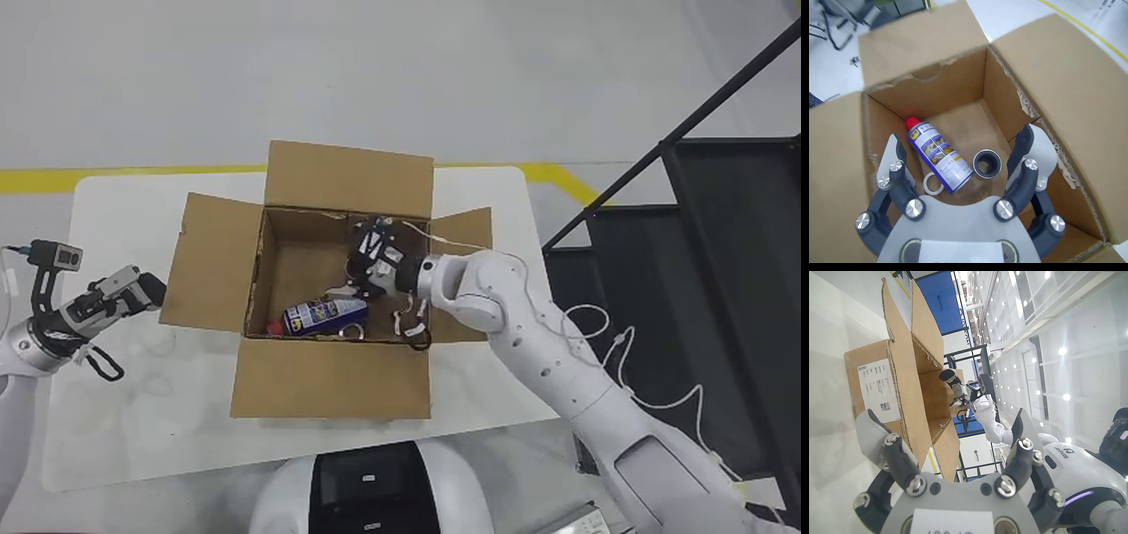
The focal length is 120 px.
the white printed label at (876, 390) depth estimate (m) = 0.24
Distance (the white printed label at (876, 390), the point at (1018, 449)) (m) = 0.28
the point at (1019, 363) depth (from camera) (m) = 5.61
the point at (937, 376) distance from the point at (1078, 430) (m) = 5.46
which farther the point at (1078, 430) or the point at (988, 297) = point at (988, 297)
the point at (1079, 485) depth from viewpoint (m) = 0.32
